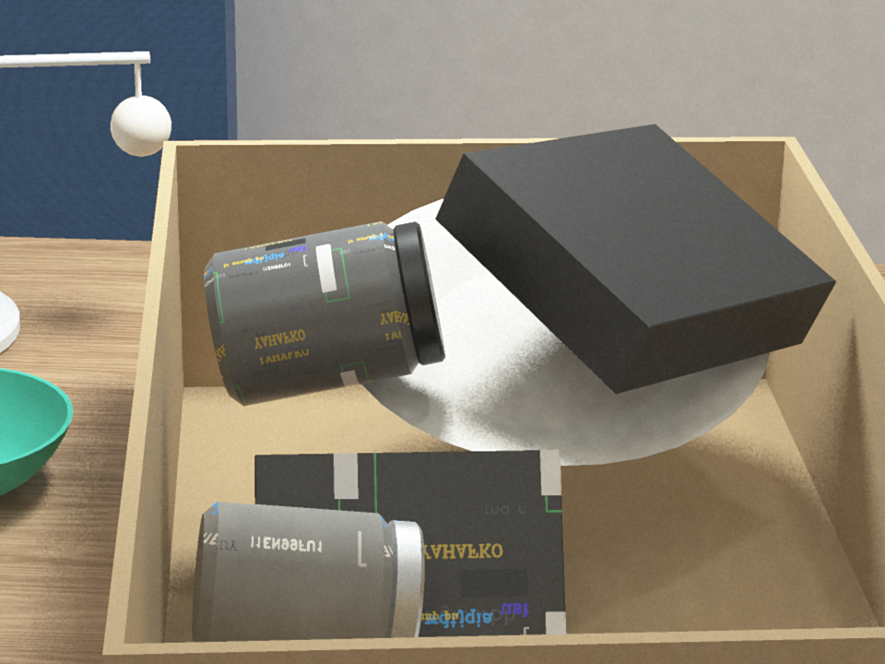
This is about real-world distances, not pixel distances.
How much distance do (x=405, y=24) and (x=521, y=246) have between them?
2247mm

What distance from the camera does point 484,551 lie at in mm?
1174

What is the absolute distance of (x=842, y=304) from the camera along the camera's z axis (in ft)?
4.356

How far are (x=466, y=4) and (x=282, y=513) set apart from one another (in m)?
2.424

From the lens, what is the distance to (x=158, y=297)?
1226 mm

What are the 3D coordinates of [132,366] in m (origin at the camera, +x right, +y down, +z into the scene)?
(-0.207, 0.023, 1.547)

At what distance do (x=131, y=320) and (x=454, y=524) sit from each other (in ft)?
1.656

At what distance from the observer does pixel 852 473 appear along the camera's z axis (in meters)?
1.309

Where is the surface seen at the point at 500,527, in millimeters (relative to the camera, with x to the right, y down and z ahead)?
(29, 99, 1177)

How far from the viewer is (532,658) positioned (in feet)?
3.015

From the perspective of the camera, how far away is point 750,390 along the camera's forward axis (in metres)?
1.286

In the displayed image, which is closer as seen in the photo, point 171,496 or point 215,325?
point 215,325

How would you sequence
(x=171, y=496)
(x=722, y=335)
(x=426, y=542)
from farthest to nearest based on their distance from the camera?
(x=171, y=496) → (x=722, y=335) → (x=426, y=542)

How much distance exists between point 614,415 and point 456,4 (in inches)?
87.03

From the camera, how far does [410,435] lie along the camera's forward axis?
145.4cm

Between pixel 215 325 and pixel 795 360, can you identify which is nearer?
pixel 215 325

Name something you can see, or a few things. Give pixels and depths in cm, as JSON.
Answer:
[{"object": "ball", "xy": [140, 125], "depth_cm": 151.5}]

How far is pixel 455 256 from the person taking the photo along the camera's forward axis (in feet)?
4.568
